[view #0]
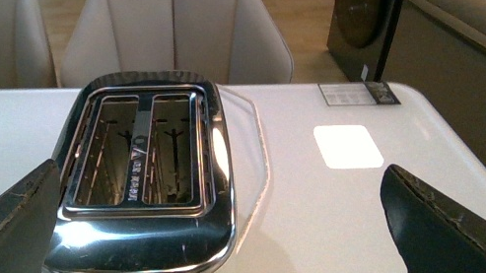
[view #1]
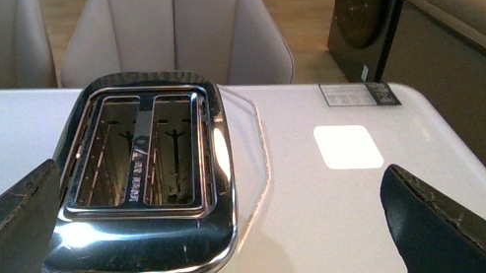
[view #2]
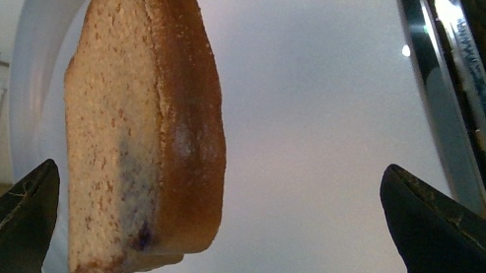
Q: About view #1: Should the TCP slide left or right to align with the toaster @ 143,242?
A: left
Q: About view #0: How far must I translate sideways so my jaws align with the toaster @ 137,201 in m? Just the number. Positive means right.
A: -0.046
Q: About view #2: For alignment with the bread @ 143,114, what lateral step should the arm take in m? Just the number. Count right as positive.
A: -0.020
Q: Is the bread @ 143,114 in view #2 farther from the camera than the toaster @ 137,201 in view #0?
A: no
